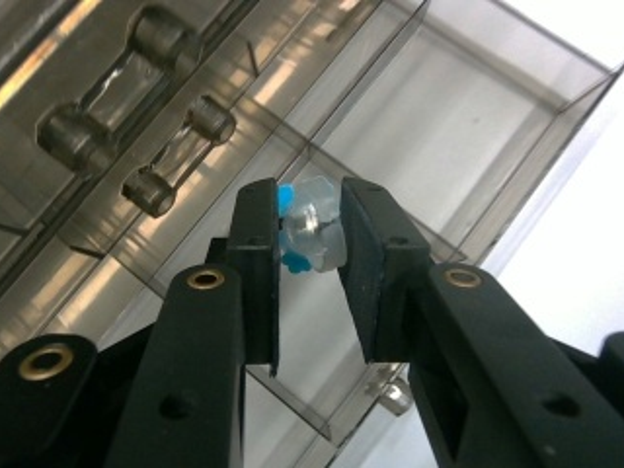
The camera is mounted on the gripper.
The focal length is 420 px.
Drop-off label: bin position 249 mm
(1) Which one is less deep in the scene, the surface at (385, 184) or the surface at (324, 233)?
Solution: The surface at (324, 233).
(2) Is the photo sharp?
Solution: No, it looks a little soft and blurry.
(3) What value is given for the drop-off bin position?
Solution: The drop-off bin position is 249 mm.
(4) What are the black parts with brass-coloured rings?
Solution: Gripper fingers
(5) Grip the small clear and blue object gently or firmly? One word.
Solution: Gently
